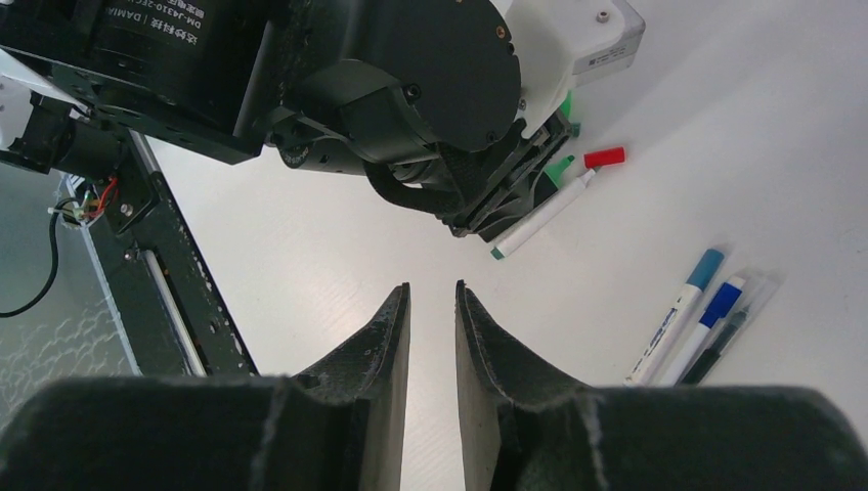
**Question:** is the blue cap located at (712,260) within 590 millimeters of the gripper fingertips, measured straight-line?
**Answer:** yes

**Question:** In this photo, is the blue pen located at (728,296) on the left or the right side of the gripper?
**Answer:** right

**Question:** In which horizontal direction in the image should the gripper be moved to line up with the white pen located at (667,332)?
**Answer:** right

